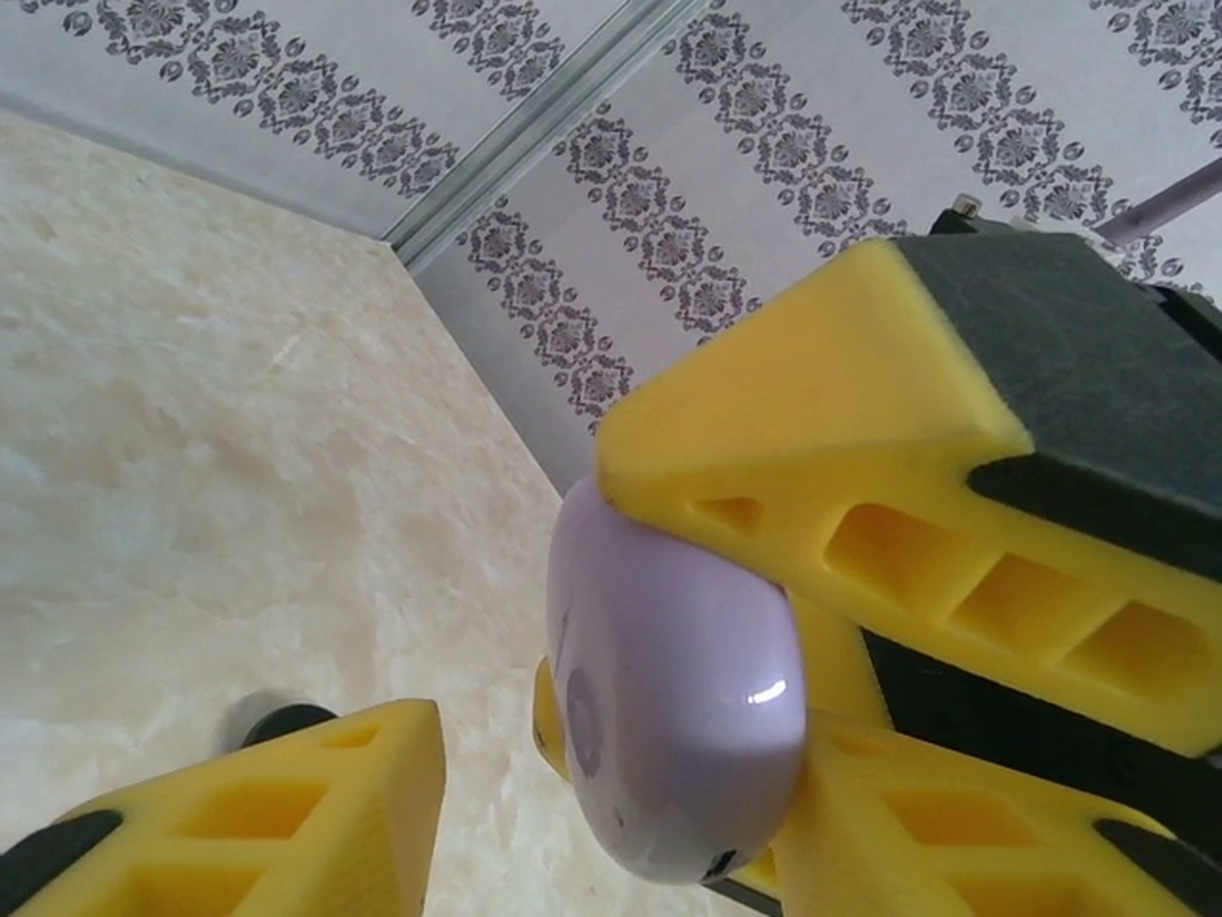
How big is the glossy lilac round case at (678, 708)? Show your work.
True size ~ 3.7 cm
Opposite edges: (665, 535), (692, 882)
Size in pixels = sqrt((692 - 665)**2 + (882 - 535)**2) = 348 px
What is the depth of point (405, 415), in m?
0.528
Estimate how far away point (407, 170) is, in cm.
68.5
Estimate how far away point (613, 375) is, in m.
0.726
